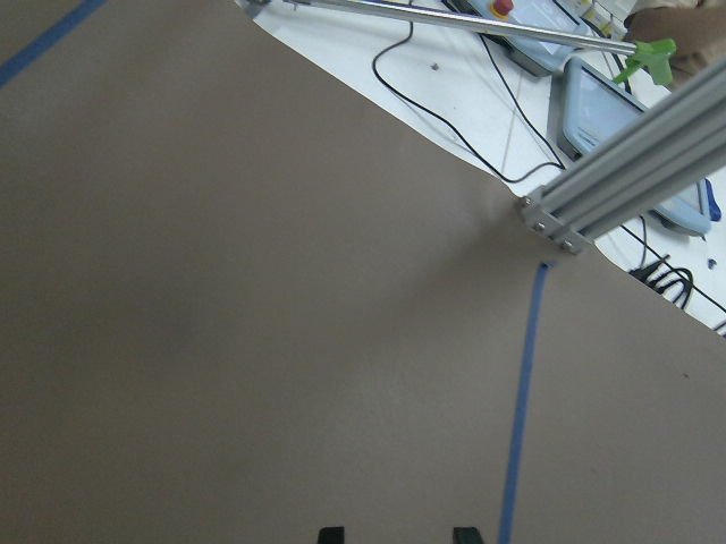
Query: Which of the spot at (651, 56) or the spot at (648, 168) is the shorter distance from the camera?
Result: the spot at (648, 168)
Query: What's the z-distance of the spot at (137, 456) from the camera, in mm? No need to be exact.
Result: 254 millimetres
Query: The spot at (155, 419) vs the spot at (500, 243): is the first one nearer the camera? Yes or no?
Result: yes
